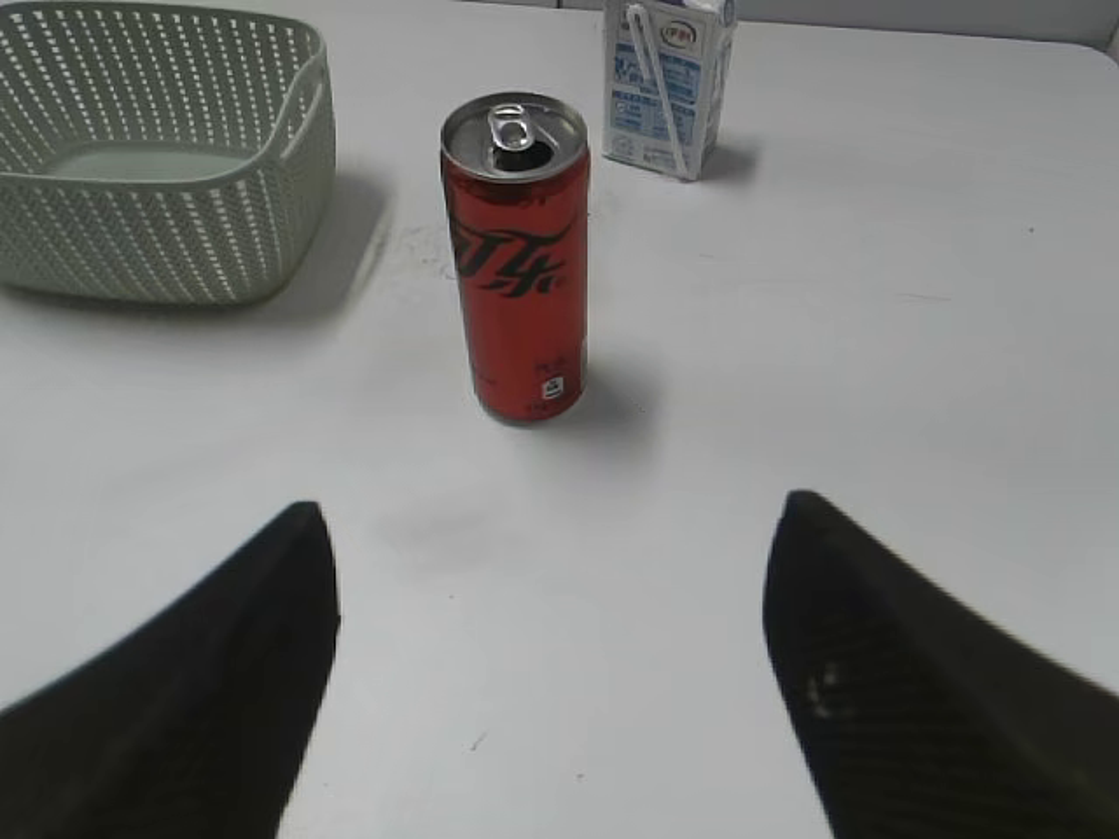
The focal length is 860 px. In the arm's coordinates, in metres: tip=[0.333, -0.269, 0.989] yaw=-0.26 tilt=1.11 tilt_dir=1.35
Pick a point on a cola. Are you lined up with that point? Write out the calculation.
Cola: pixel (516, 257)
Going straight down, the gripper lands: below the picture
Gap right in the picture ≈ -0.019 m
Gap up in the picture ≈ 0.199 m
Picture right, in the arm's axes = (cos(yaw), sin(yaw)) = (cos(-0.26), sin(-0.26)) = (0.966, -0.257)
Picture up, in the arm's axes = (-sin(yaw), cos(yaw)) = (0.257, 0.966)
Move = gap right × picture right + gap up × picture up = -0.019 × (0.966, -0.257) + 0.199 × (0.257, 0.966) = (0.033, 0.197) m
New position = tip + move = (0.333, -0.269) + (0.033, 0.197) = (0.366, -0.072) m
Length of the move = √(0.033² + 0.197²) = 0.200 m
Lined up (within 0.02 m)? 0.200 ≥ 0.02, so no
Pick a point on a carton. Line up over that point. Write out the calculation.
Carton: pixel (667, 84)
Going straight down, the gripper lands: below the picture
Gap right in the picture ≈ 0.061 m
Gap up in the picture ≈ 0.393 m
Picture right, in the arm's axes = (cos(yaw), sin(yaw)) = (cos(-0.26), sin(-0.26)) = (0.966, -0.257)
Picture up, in the arm's axes = (-sin(yaw), cos(yaw)) = (0.257, 0.966)
Move = gap right × picture right + gap up × picture up = 0.061 × (0.966, -0.257) + 0.393 × (0.257, 0.966) = (0.160, 0.364) m
New position = tip + move = (0.333, -0.269) + (0.160, 0.364) = (0.493, 0.095) m
Length of the move = √(0.160² + 0.364²) = 0.398 m
Lined up before moving (within 0.02 m)? 0.398 ≥ 0.02, so no
